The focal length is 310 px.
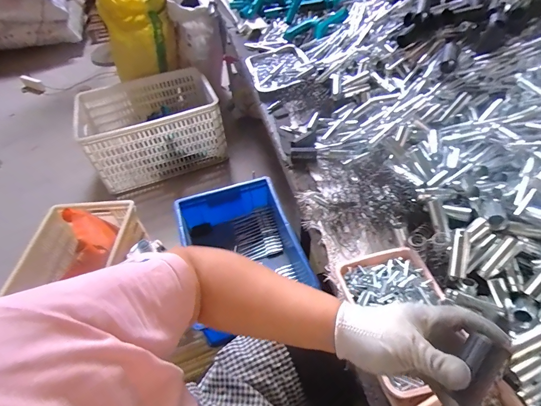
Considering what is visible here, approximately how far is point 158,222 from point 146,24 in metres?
0.96

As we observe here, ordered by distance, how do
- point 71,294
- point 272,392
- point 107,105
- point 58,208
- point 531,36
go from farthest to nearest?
1. point 107,105
2. point 58,208
3. point 531,36
4. point 272,392
5. point 71,294

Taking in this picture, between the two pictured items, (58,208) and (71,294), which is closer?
(71,294)

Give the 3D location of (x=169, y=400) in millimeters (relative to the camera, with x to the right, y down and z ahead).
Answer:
(-79, 155, 246)

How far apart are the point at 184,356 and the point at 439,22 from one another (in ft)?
3.44

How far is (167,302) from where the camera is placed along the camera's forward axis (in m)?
0.29

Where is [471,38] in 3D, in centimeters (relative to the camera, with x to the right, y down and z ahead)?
(45.8, -37.5, 71.4)

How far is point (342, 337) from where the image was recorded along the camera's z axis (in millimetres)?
317

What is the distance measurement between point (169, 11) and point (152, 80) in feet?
1.13

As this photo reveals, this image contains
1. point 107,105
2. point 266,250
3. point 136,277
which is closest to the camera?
point 136,277

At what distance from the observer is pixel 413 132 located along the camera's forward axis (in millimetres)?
645

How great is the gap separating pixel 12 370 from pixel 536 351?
524 mm

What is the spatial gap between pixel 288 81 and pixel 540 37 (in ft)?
1.91

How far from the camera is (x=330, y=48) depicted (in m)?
0.96

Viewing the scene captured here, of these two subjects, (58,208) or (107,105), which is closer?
(58,208)

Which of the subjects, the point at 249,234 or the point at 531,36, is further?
the point at 249,234

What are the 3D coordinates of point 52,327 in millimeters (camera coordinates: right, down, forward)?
(-134, 77, 192)

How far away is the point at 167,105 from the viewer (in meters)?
1.73

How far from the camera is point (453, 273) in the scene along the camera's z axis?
1.521ft

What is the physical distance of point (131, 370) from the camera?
21.3 cm

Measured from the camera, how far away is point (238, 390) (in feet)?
1.74

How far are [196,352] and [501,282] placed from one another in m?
0.74

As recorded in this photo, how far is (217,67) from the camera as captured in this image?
6.236 feet
